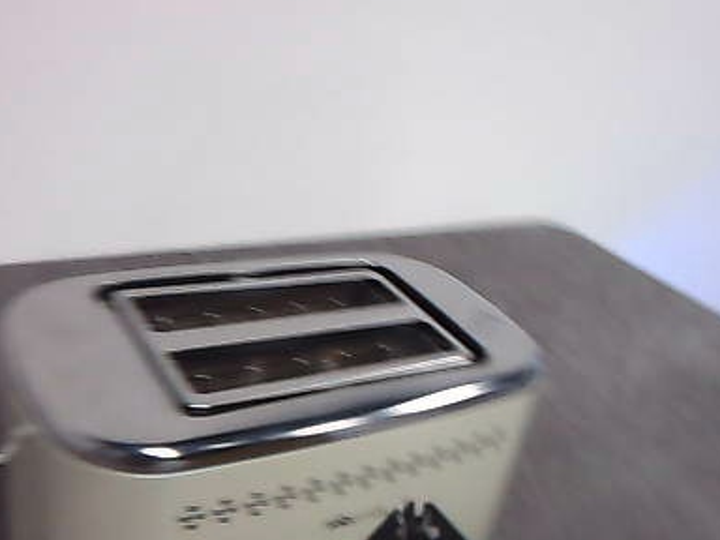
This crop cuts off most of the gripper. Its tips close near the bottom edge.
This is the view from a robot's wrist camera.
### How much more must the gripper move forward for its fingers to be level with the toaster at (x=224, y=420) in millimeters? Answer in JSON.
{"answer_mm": 193}

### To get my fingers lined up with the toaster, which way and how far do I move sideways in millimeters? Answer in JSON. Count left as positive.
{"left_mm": 76}

